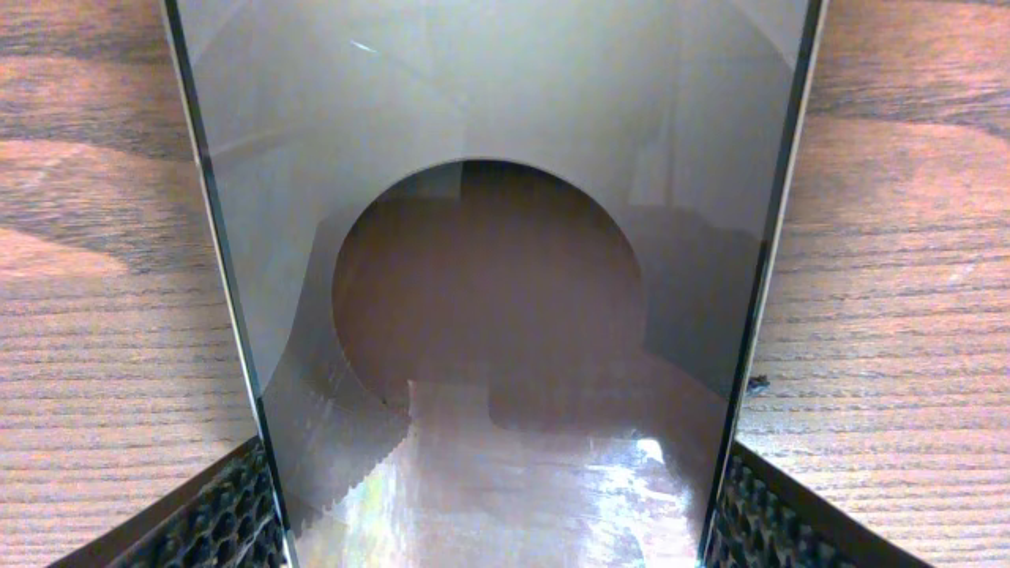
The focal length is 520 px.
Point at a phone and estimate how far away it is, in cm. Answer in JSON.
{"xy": [496, 168], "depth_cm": 6.7}
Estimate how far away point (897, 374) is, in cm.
8.6
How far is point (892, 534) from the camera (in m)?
0.10
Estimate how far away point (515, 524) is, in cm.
8.9
